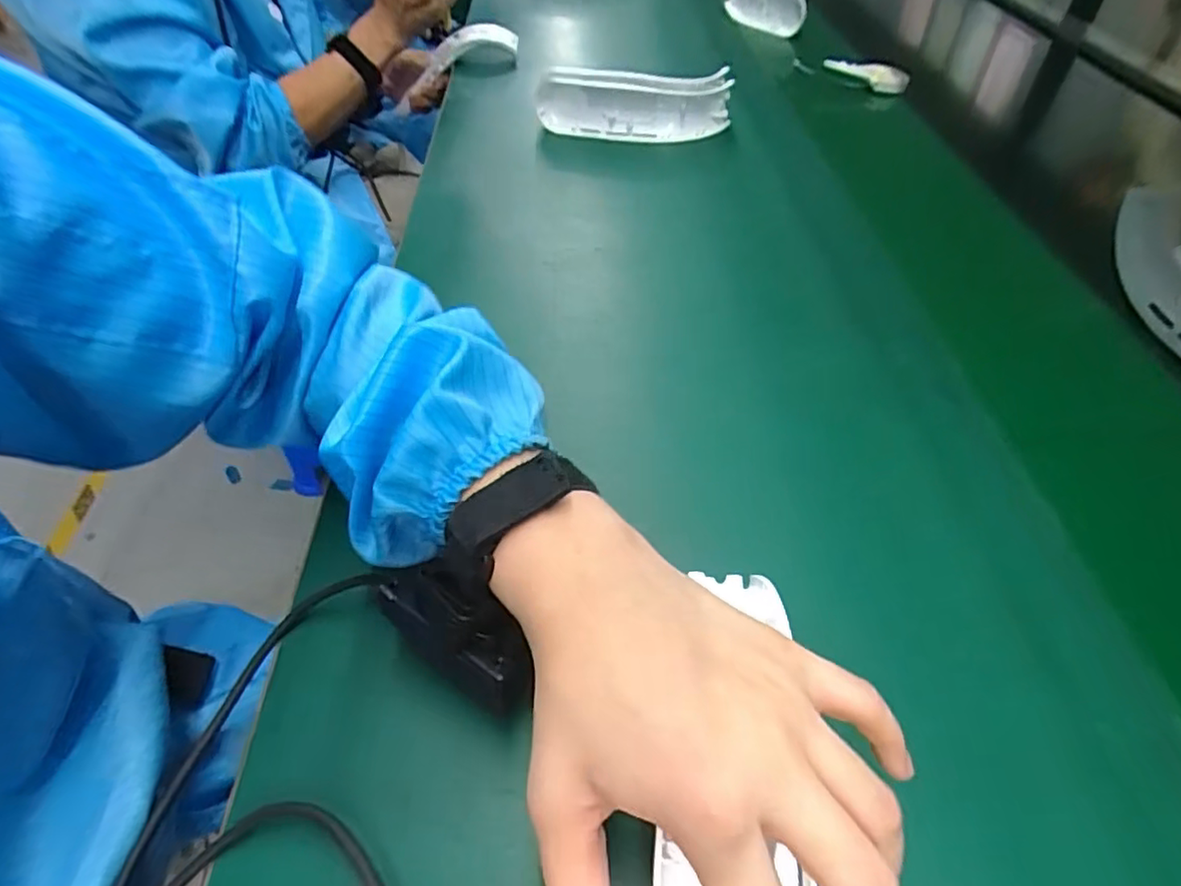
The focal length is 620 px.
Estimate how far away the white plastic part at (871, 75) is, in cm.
70.9
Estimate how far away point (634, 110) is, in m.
0.596
